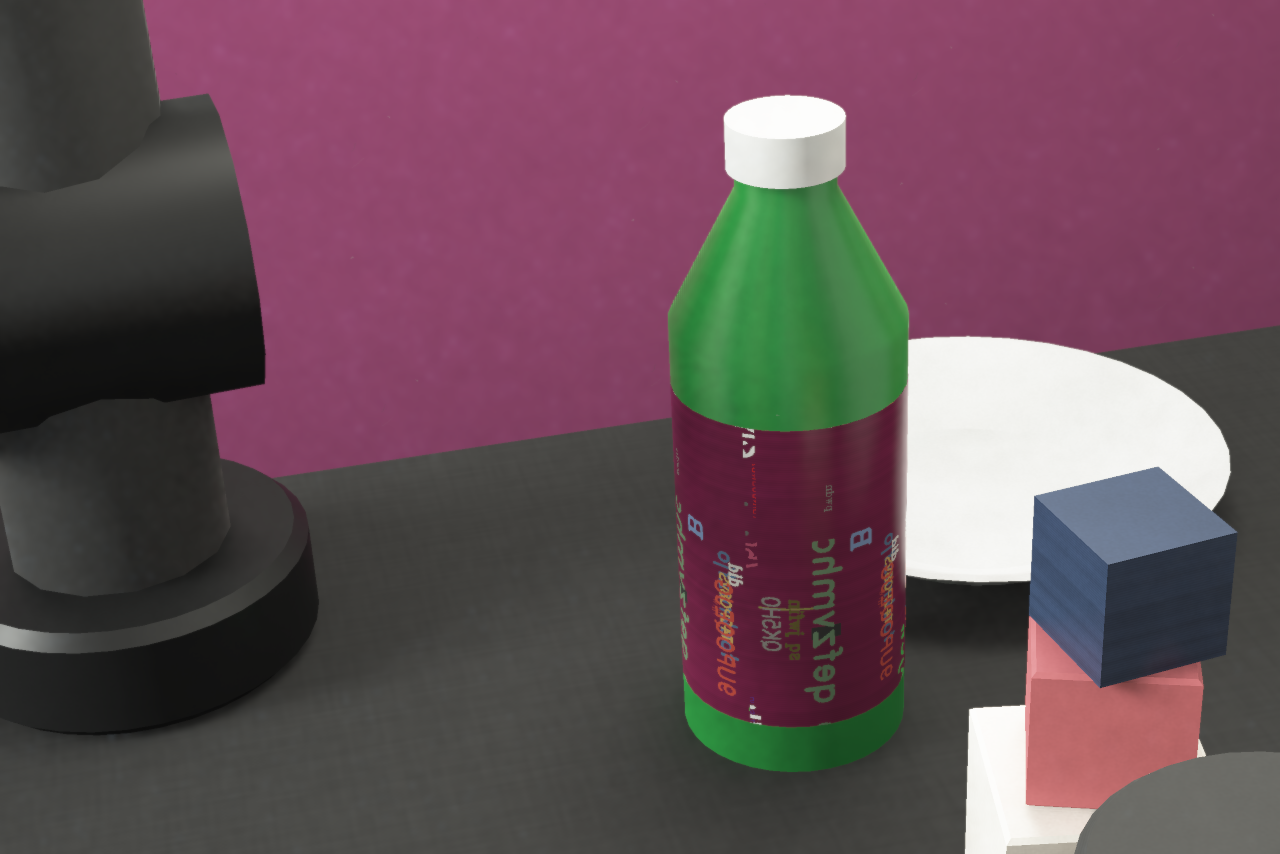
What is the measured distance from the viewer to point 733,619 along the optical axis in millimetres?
589

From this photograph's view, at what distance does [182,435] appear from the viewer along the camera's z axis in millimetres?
631

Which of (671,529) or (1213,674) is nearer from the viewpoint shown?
(1213,674)

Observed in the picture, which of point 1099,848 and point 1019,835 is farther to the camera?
point 1019,835

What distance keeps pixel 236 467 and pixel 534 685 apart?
12.6 cm

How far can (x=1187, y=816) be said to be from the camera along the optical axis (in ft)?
1.164

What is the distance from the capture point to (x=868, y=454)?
1.860 ft

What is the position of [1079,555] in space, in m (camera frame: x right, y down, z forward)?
(0.084, 0.024, 0.424)

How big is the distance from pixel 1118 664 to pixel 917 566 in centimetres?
25.4

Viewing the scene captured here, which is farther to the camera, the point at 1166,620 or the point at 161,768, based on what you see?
the point at 161,768

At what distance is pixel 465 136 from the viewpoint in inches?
37.34

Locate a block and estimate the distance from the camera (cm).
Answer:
(1131, 575), 41.7 cm

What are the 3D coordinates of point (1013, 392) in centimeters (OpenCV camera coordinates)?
(12.9, -1.2, 77.0)

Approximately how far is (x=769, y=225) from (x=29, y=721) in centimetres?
26.0

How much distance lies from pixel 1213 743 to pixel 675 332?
0.623 feet

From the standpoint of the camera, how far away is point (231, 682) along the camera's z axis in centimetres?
64.0

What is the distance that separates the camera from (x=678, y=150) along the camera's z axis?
97.4 centimetres

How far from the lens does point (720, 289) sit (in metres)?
0.555
